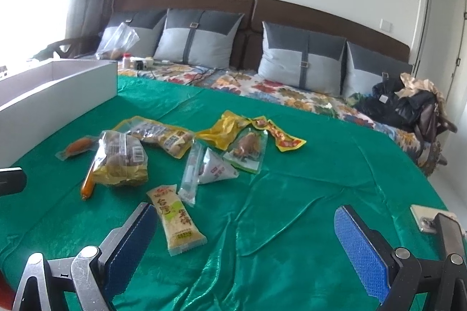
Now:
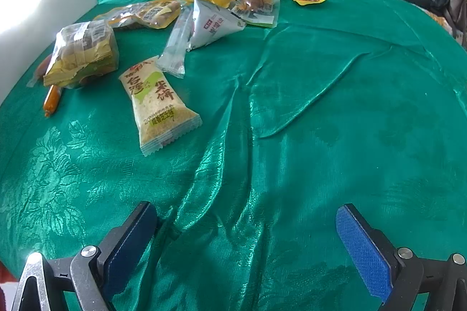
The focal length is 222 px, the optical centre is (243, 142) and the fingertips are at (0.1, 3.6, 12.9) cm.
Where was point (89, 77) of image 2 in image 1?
[124, 185]
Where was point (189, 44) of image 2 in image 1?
[198, 180]
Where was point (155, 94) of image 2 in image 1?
[179, 218]
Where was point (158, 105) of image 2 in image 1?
[181, 227]
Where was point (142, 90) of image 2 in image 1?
[170, 213]
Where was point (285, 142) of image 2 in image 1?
[255, 259]
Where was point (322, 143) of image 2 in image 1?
[277, 261]
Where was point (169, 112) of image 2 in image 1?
[188, 233]
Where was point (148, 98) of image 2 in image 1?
[174, 220]
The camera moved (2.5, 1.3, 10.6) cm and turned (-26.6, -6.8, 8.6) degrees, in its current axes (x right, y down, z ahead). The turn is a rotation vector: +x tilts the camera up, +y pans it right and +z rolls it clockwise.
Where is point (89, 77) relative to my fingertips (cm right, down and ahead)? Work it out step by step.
In image 1: (124, 185)
Lens distortion: too large to triangulate
Depth by eye ≈ 16.9 cm
Right of the camera ≈ -14.8 cm
Down from the camera ≈ -6.3 cm
From the fingertips = (right, down, depth) - fingertips = (-14.8, -6.3, 16.9) - (0.1, 3.6, 12.9) = (-14.9, -9.9, 4.0) cm
If I closed now, would that point be between the fingertips? no
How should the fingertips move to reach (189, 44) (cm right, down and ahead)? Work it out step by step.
In image 1: (198, 180)
Lens distortion: too large to triangulate
Depth by eye ≈ 19.8 cm
Right of the camera ≈ -5.3 cm
Down from the camera ≈ -9.6 cm
From the fingertips = (right, down, depth) - fingertips = (-5.3, -9.6, 19.8) - (0.1, 3.6, 12.9) = (-5.4, -13.2, 6.9) cm
If I closed now, would that point be between the fingertips? no
